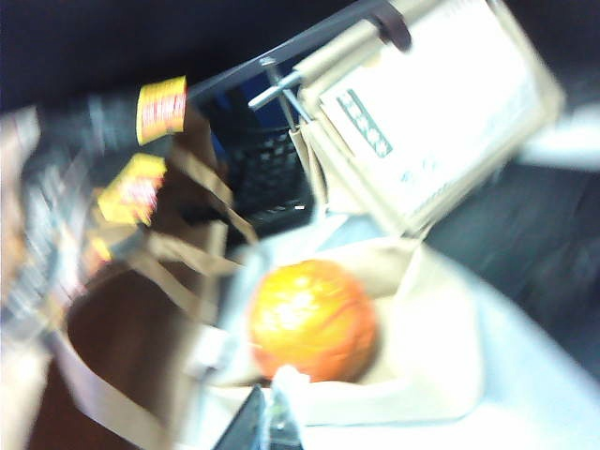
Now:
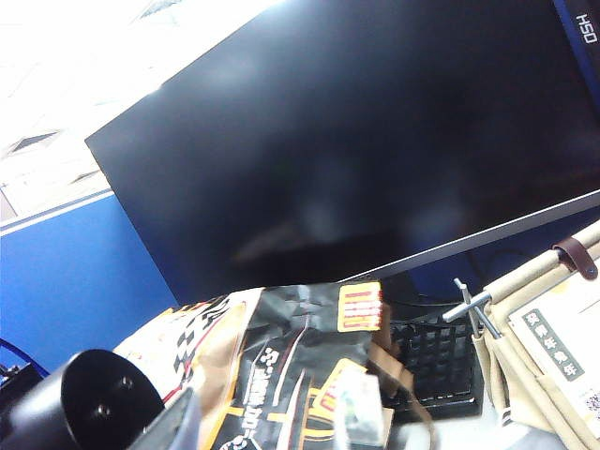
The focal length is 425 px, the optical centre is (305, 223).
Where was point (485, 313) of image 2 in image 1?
[297, 99]
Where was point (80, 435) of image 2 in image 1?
moved
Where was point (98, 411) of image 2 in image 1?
moved
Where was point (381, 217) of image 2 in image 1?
[193, 20]
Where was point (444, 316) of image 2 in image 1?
[250, 104]
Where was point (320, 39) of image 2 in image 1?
out of view
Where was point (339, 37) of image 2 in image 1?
out of view
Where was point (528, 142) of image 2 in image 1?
out of view
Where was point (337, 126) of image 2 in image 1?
out of view
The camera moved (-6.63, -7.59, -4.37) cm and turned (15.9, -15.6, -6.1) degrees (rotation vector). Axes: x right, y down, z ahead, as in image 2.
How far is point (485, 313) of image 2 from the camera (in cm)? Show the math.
Same point in image 1: (297, 99)
Lens distortion: small
Without the rotation = (297, 99) rotated by (-15.9, 15.6, 6.1) degrees = (421, 225)
Parallax in y = 225 − 313 = -88 px
Pixels from centre = 225 − 223 = 2 px
Depth = (focal length × move down − pixels from centre × move ahead) ÷ parallax = (425 × (-7.59) − 2 × (-4.37)) ÷ (-88) = (-3225.75 − (-8.74)) ÷ (-88) = -3217.01 ÷ (-88) = 36.6 cm
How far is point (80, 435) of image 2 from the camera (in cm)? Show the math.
Same point in image 1: it moved, so can't triangulate
Depth by eye ≈ 15.4 cm
